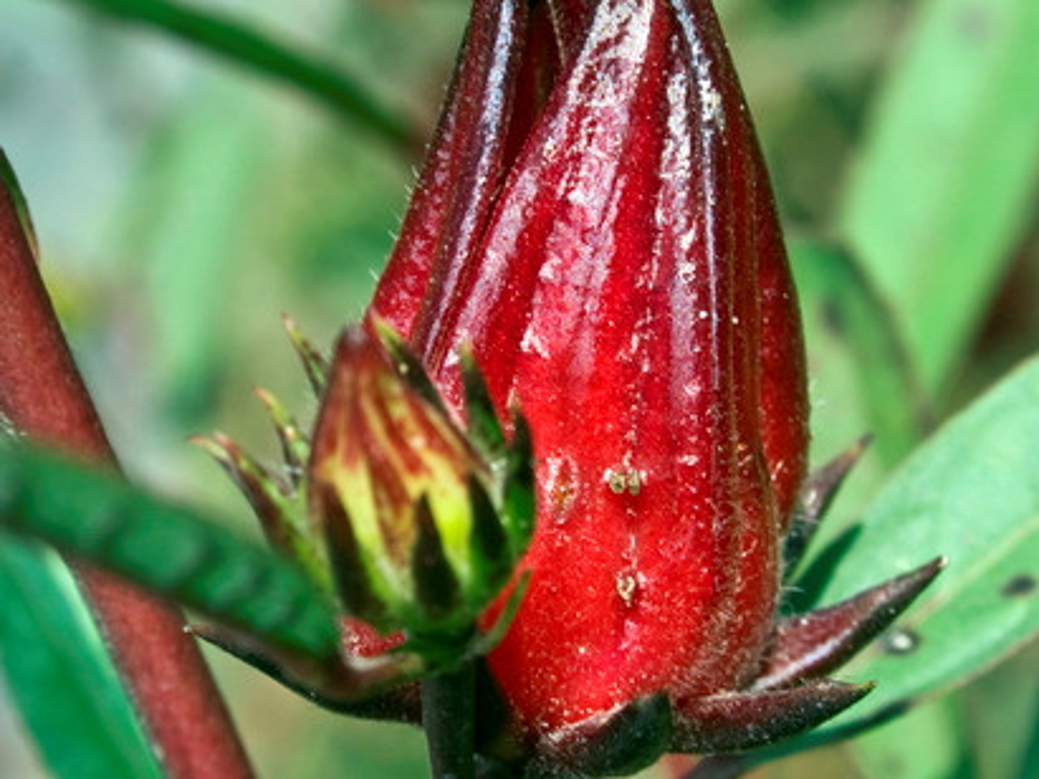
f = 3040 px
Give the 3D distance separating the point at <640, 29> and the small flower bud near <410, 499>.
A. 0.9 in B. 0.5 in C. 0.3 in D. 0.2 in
A
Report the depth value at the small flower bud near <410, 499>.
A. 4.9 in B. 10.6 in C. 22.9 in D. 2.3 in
A
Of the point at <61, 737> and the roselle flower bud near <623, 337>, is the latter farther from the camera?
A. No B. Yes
A
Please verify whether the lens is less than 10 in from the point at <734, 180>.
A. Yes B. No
A
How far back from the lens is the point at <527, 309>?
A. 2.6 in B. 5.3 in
B
